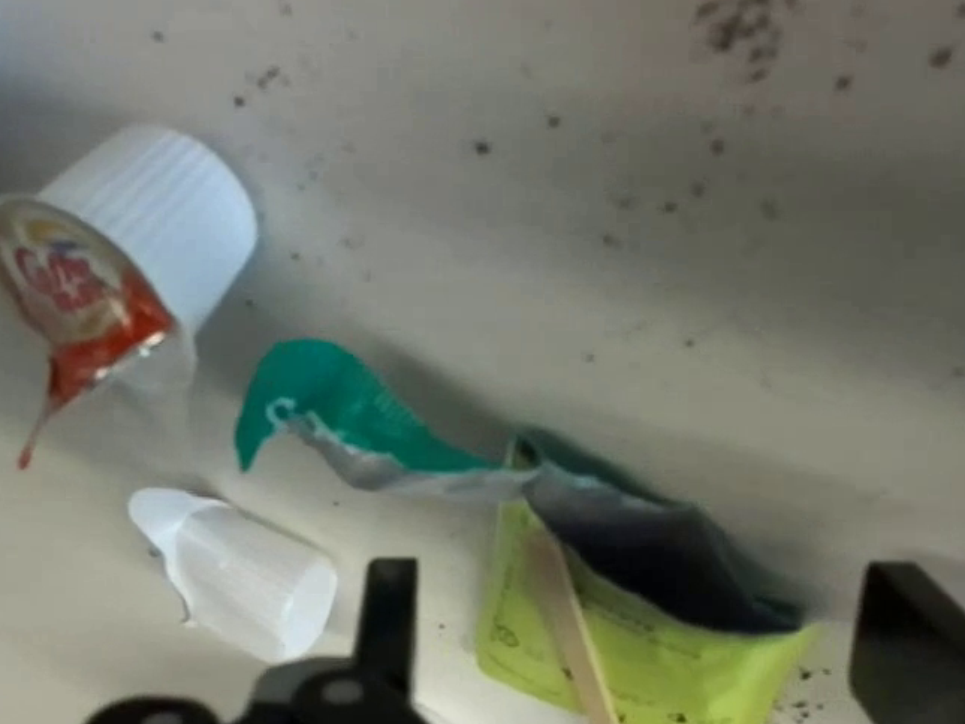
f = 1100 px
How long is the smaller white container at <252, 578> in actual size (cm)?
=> Around 4.5 centimeters.
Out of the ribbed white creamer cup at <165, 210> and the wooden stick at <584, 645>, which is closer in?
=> The ribbed white creamer cup.
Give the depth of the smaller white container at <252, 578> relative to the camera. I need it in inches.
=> Around 8.7 inches.
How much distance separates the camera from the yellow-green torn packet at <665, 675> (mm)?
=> Around 192 millimeters.
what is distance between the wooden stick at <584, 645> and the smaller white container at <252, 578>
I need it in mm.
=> Around 70 millimeters.
